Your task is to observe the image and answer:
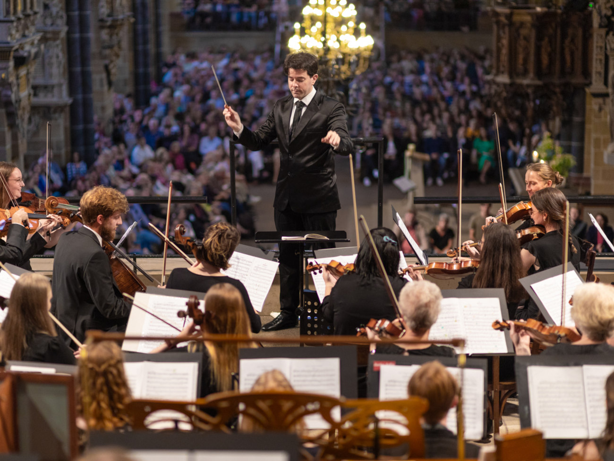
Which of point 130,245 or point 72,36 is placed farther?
point 72,36

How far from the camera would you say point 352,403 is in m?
4.71

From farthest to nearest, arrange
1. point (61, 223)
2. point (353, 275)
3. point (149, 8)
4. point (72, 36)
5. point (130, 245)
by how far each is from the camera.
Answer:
1. point (149, 8)
2. point (72, 36)
3. point (130, 245)
4. point (61, 223)
5. point (353, 275)

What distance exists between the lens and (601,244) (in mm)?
18641

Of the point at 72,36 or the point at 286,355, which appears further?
the point at 72,36

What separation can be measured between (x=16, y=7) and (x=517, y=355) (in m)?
17.2

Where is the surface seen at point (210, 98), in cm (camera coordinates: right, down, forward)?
(-223, -305, 3725)

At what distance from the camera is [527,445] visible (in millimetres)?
4699

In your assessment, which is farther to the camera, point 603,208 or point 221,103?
point 221,103

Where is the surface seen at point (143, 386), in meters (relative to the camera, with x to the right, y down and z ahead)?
(-0.59, 0.56, 5.84)

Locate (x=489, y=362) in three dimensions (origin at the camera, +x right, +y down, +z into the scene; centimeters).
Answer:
(91, 66, 801)

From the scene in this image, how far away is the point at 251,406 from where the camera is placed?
4.78 m

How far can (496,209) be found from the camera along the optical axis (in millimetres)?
27547

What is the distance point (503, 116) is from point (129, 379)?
24450 millimetres

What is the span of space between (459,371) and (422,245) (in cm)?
1494

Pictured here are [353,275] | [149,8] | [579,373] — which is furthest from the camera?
[149,8]

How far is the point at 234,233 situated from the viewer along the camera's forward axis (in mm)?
7332

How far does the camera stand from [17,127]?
898 inches

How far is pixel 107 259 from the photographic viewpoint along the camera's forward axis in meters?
7.56

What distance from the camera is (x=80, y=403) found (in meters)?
5.34

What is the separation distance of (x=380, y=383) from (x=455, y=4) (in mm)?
47252

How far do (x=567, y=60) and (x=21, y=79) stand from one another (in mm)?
9781

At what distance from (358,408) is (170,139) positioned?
85.5 ft
